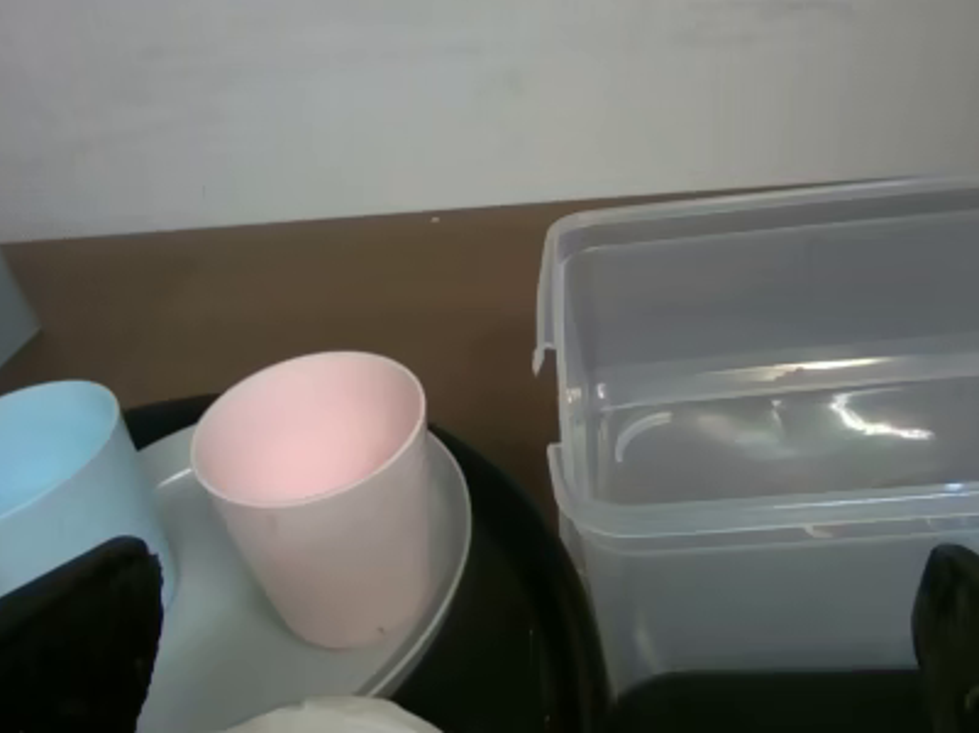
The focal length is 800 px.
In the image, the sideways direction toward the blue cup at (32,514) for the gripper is left.
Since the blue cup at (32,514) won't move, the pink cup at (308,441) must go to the left in the image to meet it.
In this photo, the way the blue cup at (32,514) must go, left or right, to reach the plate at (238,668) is right.
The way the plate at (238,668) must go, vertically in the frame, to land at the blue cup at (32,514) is up.
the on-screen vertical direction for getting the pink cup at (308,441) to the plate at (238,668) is down
